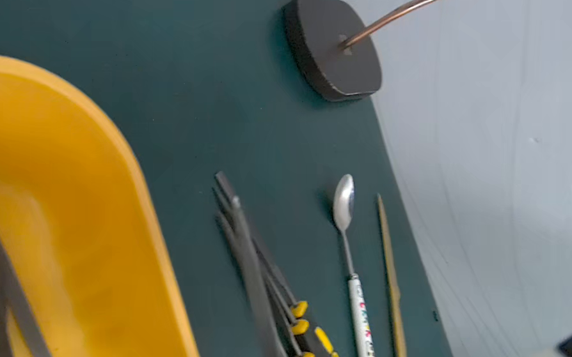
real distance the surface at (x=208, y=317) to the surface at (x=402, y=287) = 32.6 cm
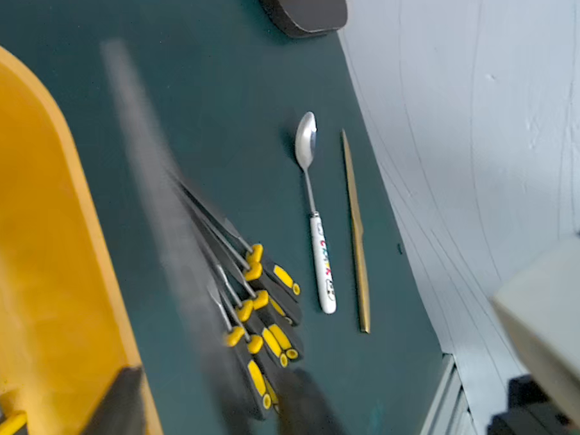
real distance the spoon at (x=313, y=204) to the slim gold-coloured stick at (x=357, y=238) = 9.0 cm
